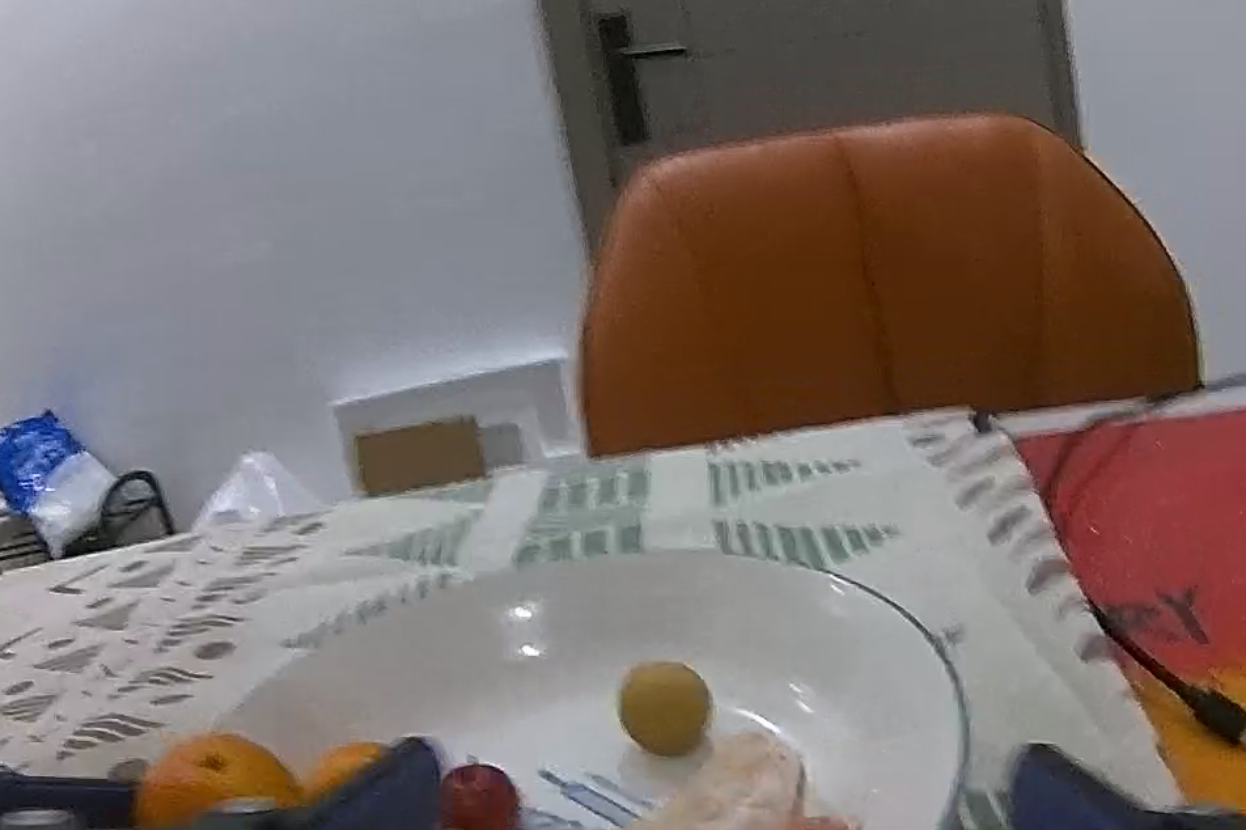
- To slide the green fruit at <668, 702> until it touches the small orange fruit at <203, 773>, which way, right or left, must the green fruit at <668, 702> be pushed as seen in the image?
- left
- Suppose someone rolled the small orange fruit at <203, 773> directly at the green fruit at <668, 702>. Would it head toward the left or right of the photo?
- right
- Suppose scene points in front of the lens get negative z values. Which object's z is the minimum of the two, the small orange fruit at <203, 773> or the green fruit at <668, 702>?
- the green fruit
